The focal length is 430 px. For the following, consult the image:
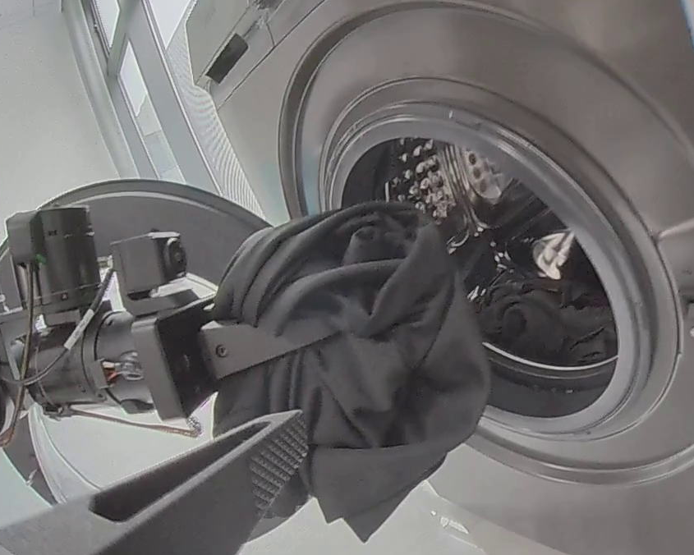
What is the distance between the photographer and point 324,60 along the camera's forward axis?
1.019 ft

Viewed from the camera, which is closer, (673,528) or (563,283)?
(673,528)

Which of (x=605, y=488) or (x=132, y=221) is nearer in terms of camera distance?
(x=605, y=488)

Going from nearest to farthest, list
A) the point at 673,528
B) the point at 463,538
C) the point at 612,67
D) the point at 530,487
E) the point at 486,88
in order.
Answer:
the point at 612,67, the point at 486,88, the point at 673,528, the point at 530,487, the point at 463,538

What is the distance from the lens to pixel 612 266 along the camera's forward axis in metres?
0.212

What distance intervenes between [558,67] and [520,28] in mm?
28

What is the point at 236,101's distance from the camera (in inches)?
18.13

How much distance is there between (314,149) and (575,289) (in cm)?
33.7

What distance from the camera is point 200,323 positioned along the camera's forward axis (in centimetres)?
27.4

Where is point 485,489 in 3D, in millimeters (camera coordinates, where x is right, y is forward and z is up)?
(171, 551, -300)

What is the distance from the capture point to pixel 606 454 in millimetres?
317

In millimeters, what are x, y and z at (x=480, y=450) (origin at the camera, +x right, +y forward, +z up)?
(145, 479, -208)

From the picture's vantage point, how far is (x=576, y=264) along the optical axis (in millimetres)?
468

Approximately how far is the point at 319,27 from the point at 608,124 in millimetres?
220

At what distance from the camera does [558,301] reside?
18.43 inches

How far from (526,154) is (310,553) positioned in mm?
845

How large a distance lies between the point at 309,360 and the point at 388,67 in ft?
0.633

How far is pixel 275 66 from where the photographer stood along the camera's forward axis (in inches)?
14.24

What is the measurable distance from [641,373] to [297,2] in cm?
36.3

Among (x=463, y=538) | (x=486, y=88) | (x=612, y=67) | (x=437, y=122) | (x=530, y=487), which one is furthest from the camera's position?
(x=463, y=538)

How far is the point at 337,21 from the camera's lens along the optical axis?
269mm

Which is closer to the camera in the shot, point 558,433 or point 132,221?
point 558,433

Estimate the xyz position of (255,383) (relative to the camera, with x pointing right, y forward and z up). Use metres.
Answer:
(-0.056, 0.268, -0.064)
